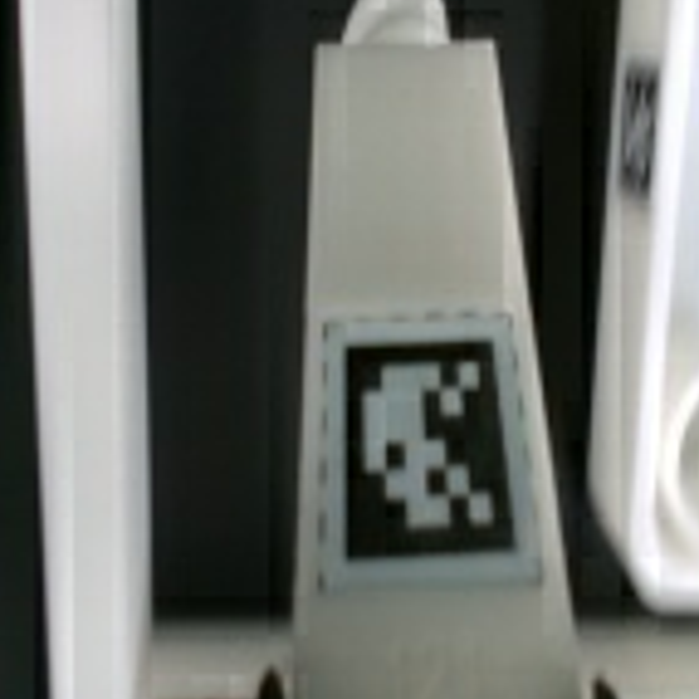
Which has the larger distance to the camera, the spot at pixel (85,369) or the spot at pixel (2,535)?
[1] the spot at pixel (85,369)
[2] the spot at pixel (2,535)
[2]

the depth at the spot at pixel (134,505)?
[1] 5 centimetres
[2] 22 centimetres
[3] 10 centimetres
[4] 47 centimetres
[2]

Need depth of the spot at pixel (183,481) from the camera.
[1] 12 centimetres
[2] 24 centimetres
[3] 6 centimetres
[2]

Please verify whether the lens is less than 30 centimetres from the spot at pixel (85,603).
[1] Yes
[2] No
[1]

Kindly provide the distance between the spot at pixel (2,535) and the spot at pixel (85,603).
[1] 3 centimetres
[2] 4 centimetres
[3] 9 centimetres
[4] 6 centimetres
[2]

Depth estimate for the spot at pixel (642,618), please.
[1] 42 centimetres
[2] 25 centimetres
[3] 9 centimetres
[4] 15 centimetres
[2]

